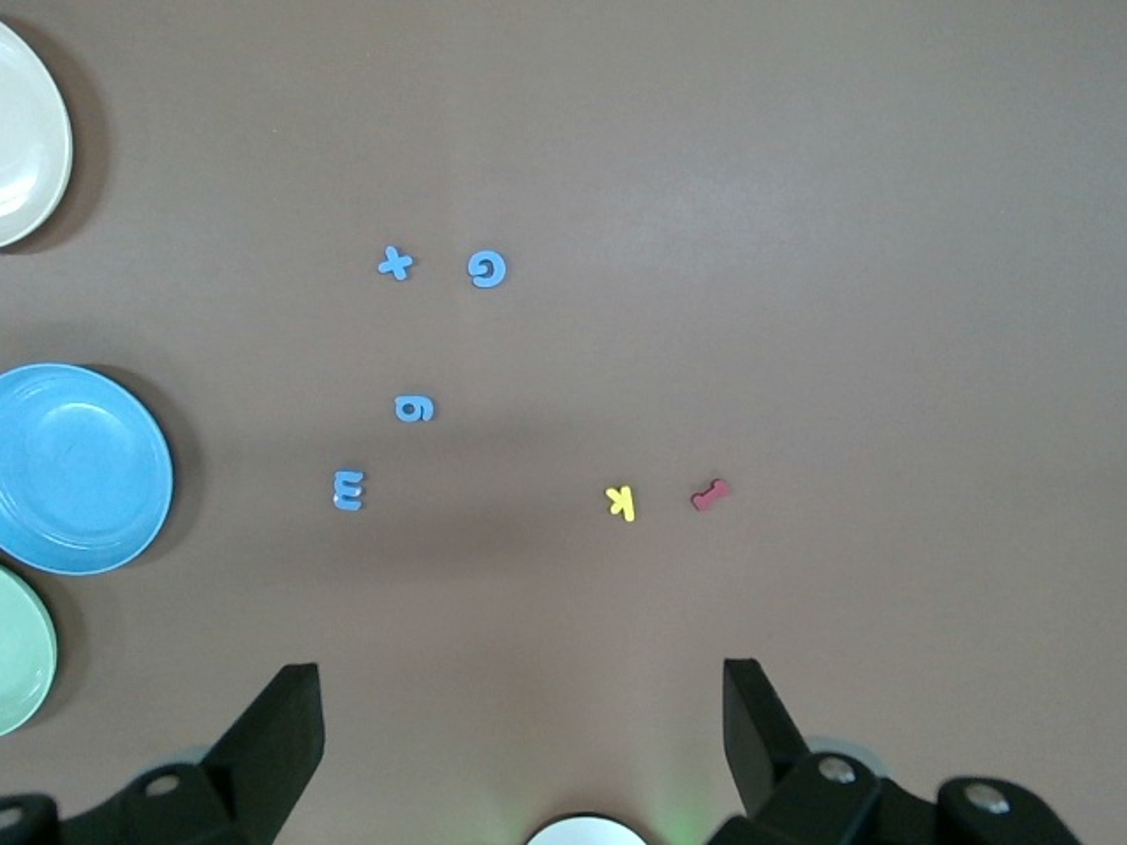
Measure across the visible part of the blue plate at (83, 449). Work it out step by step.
Actual size ≈ 19.1 cm
Edge pixels: (86, 370), (86, 573)
Size in pixels = 573 - 370 = 203 px
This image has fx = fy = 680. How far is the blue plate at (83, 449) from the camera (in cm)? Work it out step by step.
Distance from the camera = focal length * actual size / size in pixels = 680 * 19.1 / 203 = 64.0 cm
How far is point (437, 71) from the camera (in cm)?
57.5
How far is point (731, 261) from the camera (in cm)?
59.4
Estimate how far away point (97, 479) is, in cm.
63.7
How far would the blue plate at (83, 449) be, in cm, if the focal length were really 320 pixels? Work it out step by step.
Distance from the camera = focal length * actual size / size in pixels = 320 * 19.1 / 203 = 30.1 cm
